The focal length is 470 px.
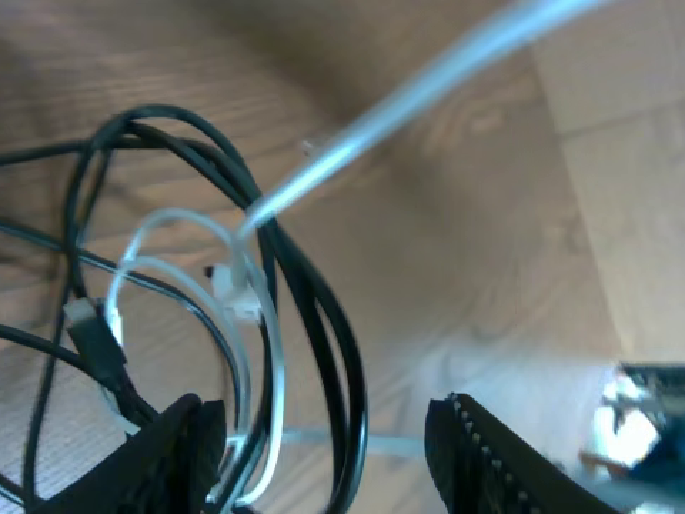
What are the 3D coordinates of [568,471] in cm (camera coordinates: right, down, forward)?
(29.4, 28.0, 60.7)

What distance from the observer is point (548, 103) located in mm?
739

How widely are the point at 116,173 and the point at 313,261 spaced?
14.9cm

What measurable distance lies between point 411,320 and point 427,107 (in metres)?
0.227

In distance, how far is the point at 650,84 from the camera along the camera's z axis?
0.648 m

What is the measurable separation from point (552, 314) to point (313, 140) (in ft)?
1.461

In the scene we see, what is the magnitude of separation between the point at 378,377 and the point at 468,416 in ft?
0.990

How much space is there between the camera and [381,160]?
422mm

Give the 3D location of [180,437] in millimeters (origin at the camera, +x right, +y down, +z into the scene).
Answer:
(-28, 31, 79)

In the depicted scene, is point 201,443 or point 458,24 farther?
point 458,24

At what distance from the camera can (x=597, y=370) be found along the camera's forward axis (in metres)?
0.728

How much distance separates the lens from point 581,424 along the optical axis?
2.145 feet

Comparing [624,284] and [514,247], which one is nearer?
[514,247]

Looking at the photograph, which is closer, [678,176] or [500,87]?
[500,87]

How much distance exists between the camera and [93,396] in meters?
0.229

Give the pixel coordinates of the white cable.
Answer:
[410,99]

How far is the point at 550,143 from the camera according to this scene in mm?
727

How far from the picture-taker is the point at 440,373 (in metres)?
0.439
